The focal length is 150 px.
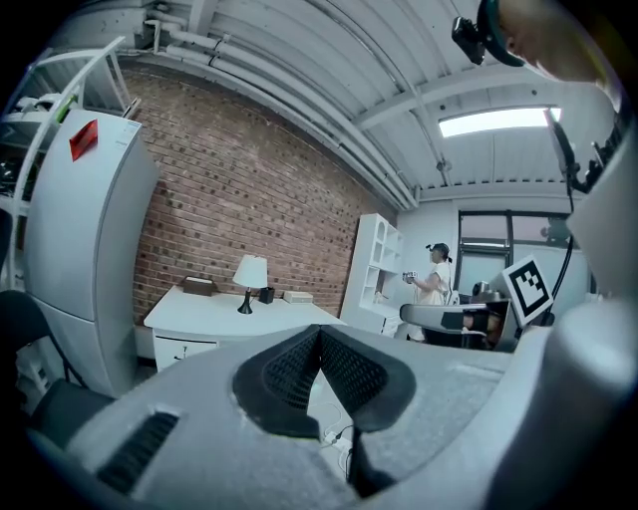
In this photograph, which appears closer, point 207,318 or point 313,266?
point 207,318

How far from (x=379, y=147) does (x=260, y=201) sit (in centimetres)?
180.9

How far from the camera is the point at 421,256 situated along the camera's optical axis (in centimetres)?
236.1

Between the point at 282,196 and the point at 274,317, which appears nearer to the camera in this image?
the point at 274,317

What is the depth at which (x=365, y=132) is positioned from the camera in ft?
5.286

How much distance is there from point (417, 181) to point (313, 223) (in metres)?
2.217

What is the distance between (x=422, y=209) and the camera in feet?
8.194

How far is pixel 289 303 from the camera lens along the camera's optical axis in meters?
1.285

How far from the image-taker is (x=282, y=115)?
1.222 m

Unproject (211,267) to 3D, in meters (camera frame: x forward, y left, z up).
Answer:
(1.007, 0.823, -0.131)

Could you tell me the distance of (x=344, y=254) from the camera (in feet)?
6.238

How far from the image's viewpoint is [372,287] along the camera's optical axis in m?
1.837

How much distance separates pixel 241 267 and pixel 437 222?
2989 mm

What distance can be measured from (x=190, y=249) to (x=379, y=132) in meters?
2.388

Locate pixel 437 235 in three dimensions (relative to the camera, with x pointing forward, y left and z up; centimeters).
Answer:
(222.6, -204.8, 25.9)

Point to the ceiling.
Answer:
(328, 80)

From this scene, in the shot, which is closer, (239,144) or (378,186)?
(239,144)

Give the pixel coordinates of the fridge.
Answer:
(86, 239)

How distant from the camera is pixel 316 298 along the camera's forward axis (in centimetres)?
166.3
